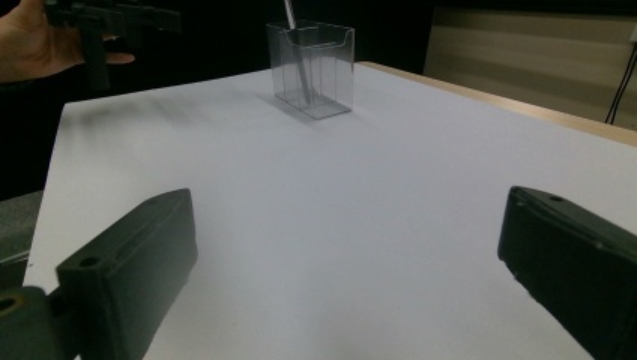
The z-distance from the camera to point (392, 128) is 376 millimetres.
Measured from the camera, the closer of point (132, 303) and point (217, 312) is point (132, 303).
Measured from the camera, the farther of point (119, 114) and point (529, 35) is point (529, 35).
